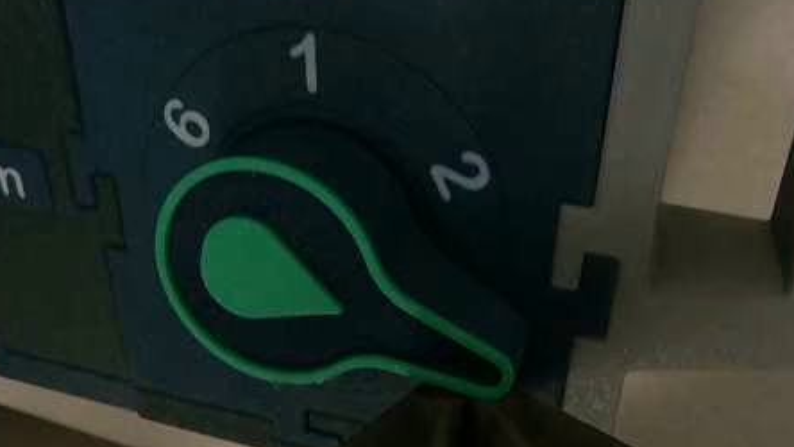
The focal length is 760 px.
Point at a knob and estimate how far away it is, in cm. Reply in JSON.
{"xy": [274, 272], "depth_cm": 12.5}
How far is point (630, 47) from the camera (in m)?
0.11
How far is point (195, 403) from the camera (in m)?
0.18
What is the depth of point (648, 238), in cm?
12.6
